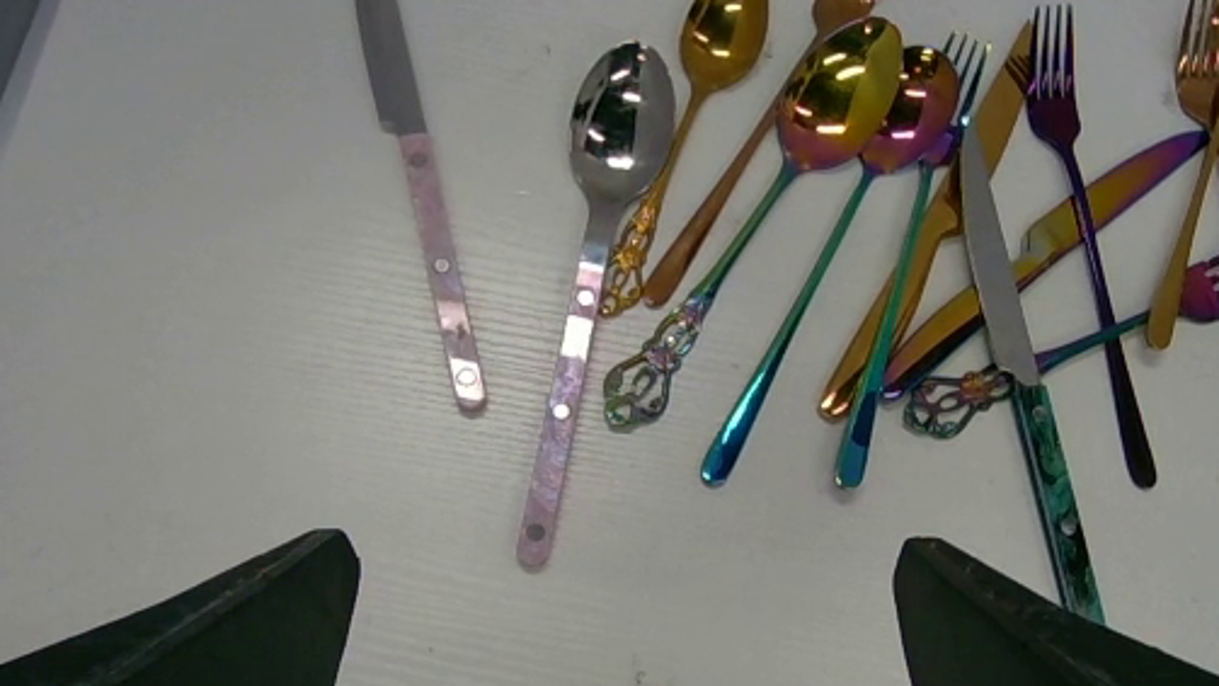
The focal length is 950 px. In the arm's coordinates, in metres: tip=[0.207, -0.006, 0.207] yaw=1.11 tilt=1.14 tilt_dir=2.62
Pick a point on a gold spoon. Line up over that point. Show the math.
Gold spoon: at (720, 37)
Where the gripper would land: (572, 629)
Gap right in the picture ≈ 0.053 m
Gap up in the picture ≈ 0.239 m
Picture right, in the arm's axes = (cos(yaw), sin(yaw)) = (cos(1.11), sin(1.11)) = (0.445, 0.896)
Picture up, in the arm's axes = (-sin(yaw), cos(yaw)) = (-0.896, 0.445)
Move = gap right * picture right + gap up * picture up = 0.053 * (0.445, 0.896) + 0.239 * (-0.896, 0.445) = (-0.191, 0.154) m
Target = tip + move = (0.207, -0.006) + (-0.191, 0.154) = (0.016, 0.148) m
Length of the move = sqrt((-0.191)^2 + 0.154^2) = 0.245 m
Lined up before moving (within 0.02 m)? 0.245 >= 0.02, so no
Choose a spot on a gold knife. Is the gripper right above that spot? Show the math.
Gold knife: at (999, 110)
Where the gripper would land: (572, 629)
Gap right in the picture ≈ 0.181 m
Gap up in the picture ≈ 0.225 m
Picture right, in the arm's axes = (cos(yaw), sin(yaw)) = (cos(1.11), sin(1.11)) = (0.445, 0.896)
Picture up, in the arm's axes = (-sin(yaw), cos(yaw)) = (-0.896, 0.445)
Move = gap right * picture right + gap up * picture up = 0.181 * (0.445, 0.896) + 0.225 * (-0.896, 0.445) = (-0.121, 0.262) m
Target = tip + move = (0.207, -0.006) + (-0.121, 0.262) = (0.086, 0.256) m
Length of the move = sqrt((-0.121)^2 + 0.262^2) = 0.289 m
Lined up (within 0.02 m)? 0.289 >= 0.02, so no
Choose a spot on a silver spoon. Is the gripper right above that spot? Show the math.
Silver spoon: at (624, 115)
Where the gripper would land: (572, 629)
Gap right in the picture ≈ 0.014 m
Gap up in the picture ≈ 0.193 m
Picture right, in the arm's axes = (cos(yaw), sin(yaw)) = (cos(1.11), sin(1.11)) = (0.445, 0.896)
Picture up, in the arm's axes = (-sin(yaw), cos(yaw)) = (-0.896, 0.445)
Move = gap right * picture right + gap up * picture up = 0.014 * (0.445, 0.896) + 0.193 * (-0.896, 0.445) = (-0.167, 0.098) m
Target = tip + move = (0.207, -0.006) + (-0.167, 0.098) = (0.040, 0.092) m
Length of the move = sqrt((-0.167)^2 + 0.098^2) = 0.194 m
Lined up (within 0.02 m)? 0.194 >= 0.02, so no
